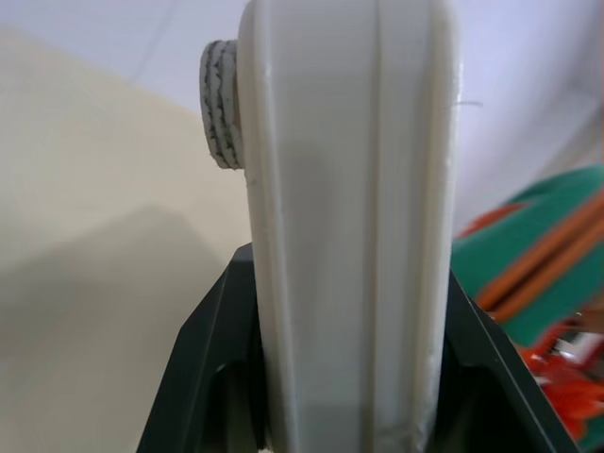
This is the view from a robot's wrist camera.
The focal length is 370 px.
(1) Say the depth of the surface at column 355, row 171. (in meters) No need to be exact.
Solution: around 0.06 m
(2) How far into the scene is the surface at column 354, row 284, counting from the camera (meters)? No need to be exact.
Solution: around 0.06 m
(3) In the actual world, the surface at column 248, row 313 is how far from the surface at column 355, row 171 (meters)? No need to be exact.
Solution: around 0.03 m
(4) Range to the surface at column 371, row 259 (meters)? No need to be exact.
Solution: around 0.06 m
(5) Report the depth value at the surface at column 221, row 58. (in meters) No need to be exact.
Solution: around 0.06 m
(6) Please tell me the depth of the surface at column 385, row 403 as seen from the camera. (in meters) No need to be exact.
Solution: around 0.06 m
(7) Give the depth of the surface at column 248, row 313 relative to the camera. (in meters) No need to be exact.
Solution: around 0.06 m
